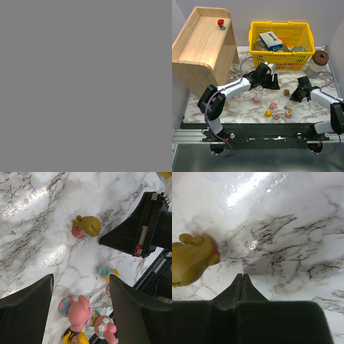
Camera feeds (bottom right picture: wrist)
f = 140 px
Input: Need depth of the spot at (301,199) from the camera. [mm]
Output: about 97 mm
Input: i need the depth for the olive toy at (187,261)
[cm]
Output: about 11.1 cm
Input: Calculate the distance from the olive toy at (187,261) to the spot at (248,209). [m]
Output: about 0.065 m
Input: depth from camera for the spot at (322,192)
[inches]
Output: about 3.6 in
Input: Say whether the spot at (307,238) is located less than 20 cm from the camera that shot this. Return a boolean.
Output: true
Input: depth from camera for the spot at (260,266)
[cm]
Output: about 14.3 cm
